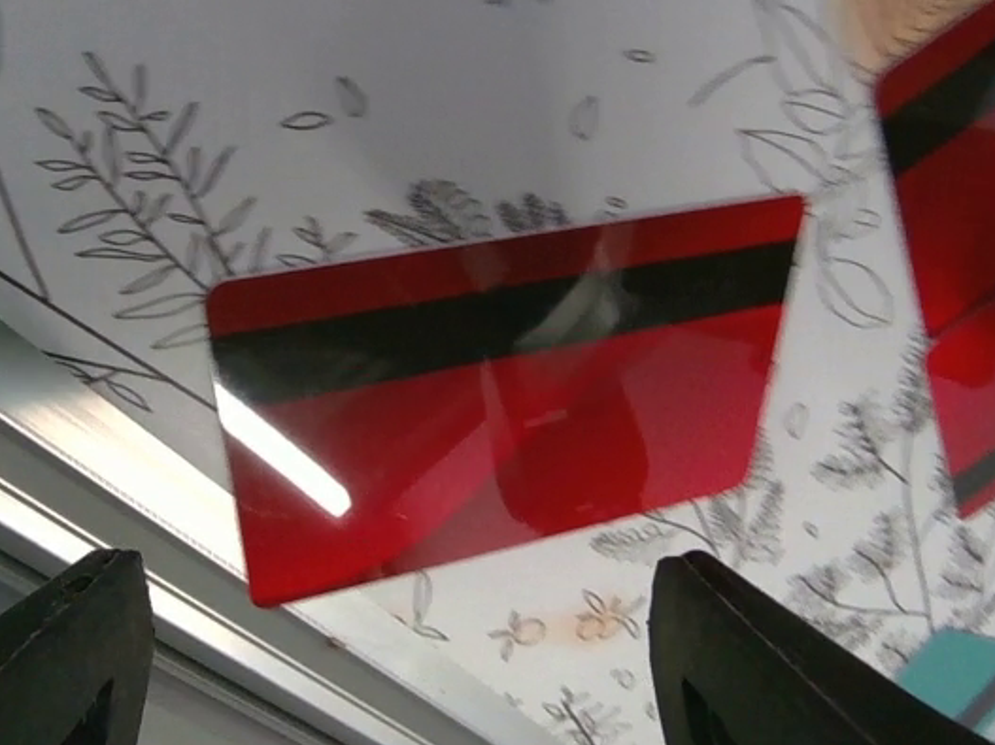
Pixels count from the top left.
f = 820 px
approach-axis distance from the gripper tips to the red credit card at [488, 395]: 27mm
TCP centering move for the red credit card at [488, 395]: Right by 12mm; up by 11mm
